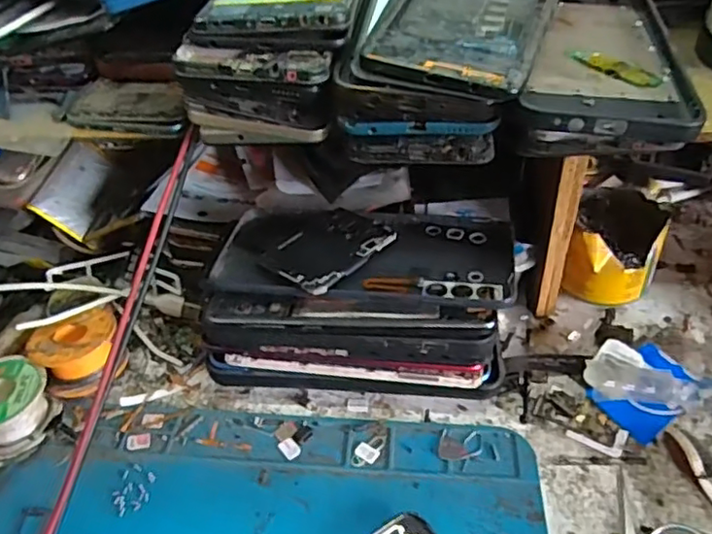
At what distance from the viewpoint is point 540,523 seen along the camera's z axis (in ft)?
1.032

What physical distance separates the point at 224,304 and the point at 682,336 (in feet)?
0.947

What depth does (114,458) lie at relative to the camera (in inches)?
13.73

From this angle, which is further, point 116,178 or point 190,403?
point 116,178

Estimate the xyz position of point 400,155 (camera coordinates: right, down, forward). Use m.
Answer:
(0.022, -0.054, 0.301)

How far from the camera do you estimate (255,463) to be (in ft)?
1.130

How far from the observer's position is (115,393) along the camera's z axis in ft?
1.262

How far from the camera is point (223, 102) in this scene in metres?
0.307

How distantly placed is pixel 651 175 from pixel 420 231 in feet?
0.864

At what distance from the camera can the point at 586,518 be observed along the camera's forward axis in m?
0.316

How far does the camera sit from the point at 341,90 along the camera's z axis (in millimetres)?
277

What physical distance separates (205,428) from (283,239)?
0.396ft

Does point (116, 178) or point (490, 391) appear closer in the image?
point (490, 391)

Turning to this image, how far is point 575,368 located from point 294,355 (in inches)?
6.72

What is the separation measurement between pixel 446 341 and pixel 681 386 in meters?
0.152

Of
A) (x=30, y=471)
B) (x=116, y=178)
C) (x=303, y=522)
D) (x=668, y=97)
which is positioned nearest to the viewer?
(x=668, y=97)

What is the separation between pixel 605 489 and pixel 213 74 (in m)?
0.284

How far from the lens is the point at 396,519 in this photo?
1.022 ft

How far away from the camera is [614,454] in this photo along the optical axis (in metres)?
0.342

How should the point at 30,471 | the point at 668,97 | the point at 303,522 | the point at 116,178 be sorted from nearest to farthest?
the point at 668,97 → the point at 303,522 → the point at 30,471 → the point at 116,178

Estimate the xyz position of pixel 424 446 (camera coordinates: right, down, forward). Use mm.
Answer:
(38, 100, 349)

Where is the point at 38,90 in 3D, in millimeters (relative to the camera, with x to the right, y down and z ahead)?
(-199, -111, 380)
